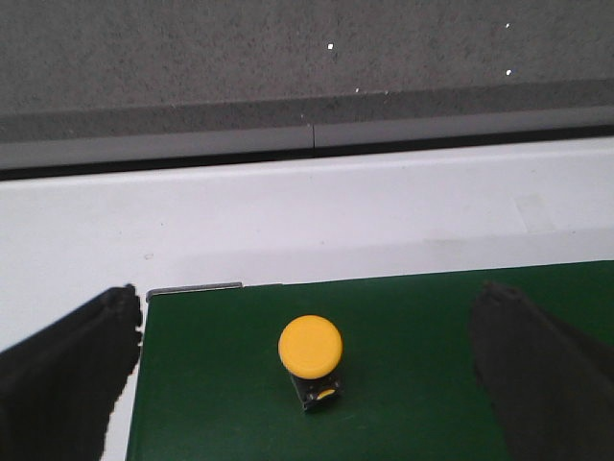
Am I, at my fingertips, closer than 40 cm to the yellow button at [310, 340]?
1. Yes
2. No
1
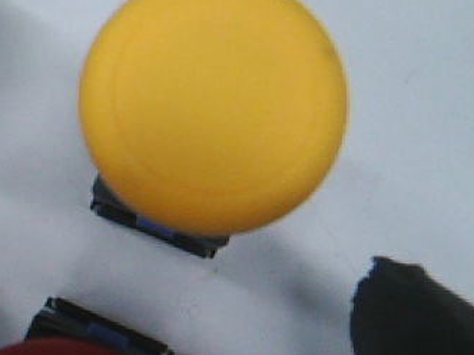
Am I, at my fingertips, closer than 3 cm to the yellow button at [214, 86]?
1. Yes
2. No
2
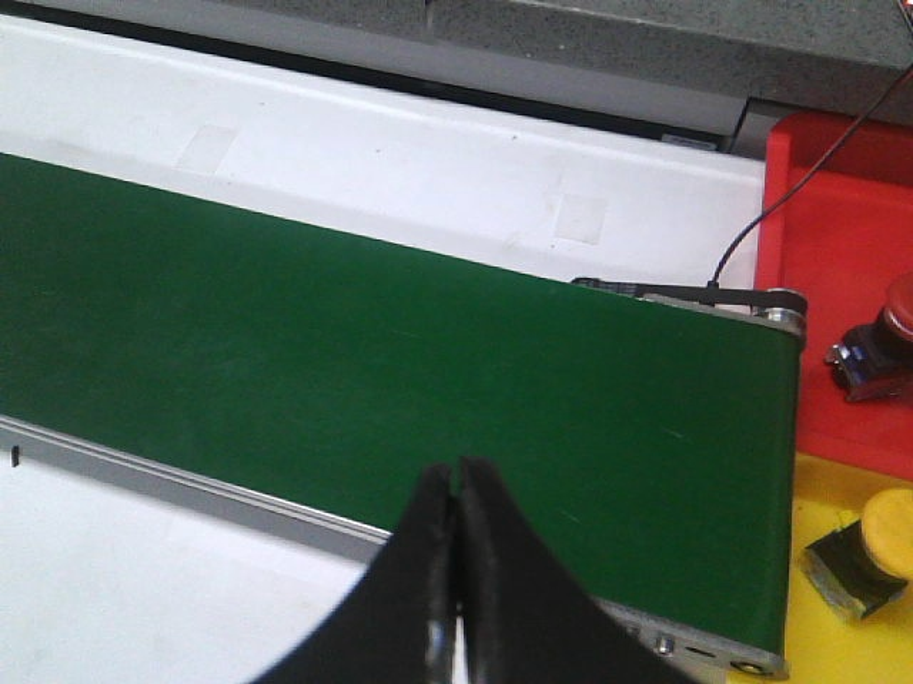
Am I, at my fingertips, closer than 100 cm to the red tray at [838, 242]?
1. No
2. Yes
2
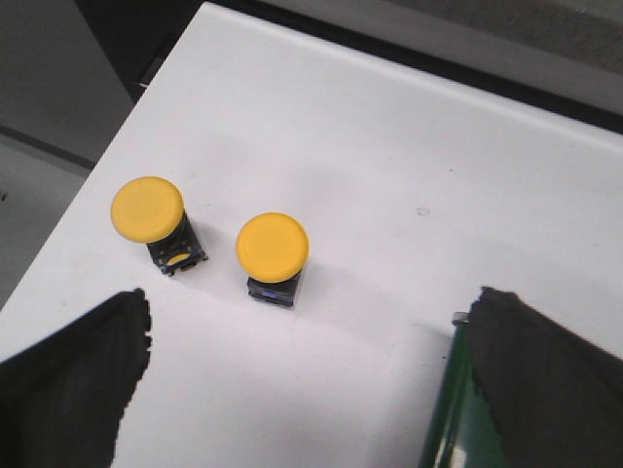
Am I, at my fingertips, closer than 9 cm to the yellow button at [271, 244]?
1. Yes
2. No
2
